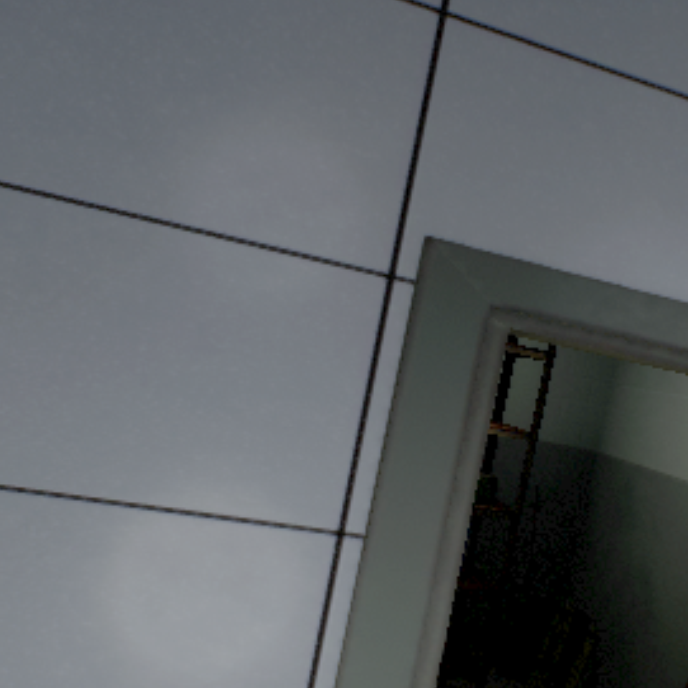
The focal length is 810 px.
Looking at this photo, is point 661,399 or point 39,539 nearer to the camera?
point 39,539

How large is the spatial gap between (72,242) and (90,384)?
0.78 feet

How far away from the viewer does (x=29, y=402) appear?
144 centimetres

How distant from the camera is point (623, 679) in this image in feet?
15.3

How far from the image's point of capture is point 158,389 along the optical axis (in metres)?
1.47

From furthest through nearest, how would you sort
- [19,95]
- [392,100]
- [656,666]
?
[656,666] > [392,100] > [19,95]

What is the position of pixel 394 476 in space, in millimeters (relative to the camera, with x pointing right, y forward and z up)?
(102, 1501, -250)

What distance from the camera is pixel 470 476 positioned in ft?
5.08

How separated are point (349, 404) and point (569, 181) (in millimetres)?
613

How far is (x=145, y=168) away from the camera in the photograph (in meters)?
1.46

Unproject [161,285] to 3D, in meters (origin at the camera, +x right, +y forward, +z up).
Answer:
(-0.30, 1.46, 0.09)

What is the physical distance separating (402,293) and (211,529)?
551 millimetres

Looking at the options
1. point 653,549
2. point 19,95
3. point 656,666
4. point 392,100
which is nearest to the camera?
point 19,95

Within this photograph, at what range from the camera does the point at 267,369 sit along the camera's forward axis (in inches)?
58.8

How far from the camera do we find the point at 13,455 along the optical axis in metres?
1.43

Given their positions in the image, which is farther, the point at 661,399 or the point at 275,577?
the point at 661,399

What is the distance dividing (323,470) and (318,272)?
1.19 feet

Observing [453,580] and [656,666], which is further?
[656,666]

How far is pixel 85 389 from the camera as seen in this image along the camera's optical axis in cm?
145

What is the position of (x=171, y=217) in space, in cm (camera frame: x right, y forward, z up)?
(-28, 146, 21)

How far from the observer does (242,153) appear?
148 centimetres

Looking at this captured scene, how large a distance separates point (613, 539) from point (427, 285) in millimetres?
4230

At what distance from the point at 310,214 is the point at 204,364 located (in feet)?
1.07
